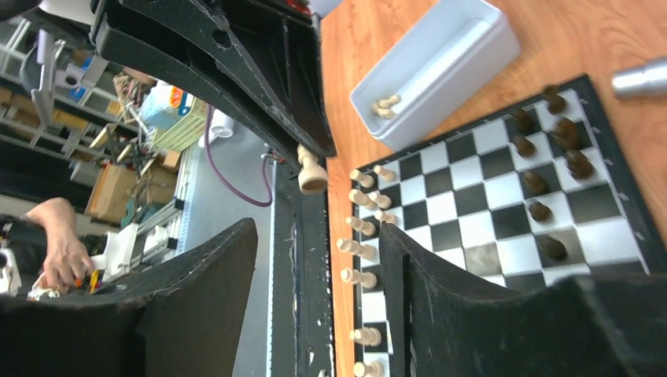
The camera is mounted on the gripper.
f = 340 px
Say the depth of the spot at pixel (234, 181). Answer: approximately 74.9 cm
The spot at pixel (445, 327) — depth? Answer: approximately 6.2 cm
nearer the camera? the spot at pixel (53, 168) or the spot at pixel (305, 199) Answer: the spot at pixel (305, 199)
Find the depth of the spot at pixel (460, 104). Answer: approximately 40.7 cm
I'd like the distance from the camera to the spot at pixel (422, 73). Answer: approximately 47.1 cm
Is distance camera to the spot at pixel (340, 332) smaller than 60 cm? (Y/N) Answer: Y
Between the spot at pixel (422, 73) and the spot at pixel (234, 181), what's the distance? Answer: approximately 46.4 cm
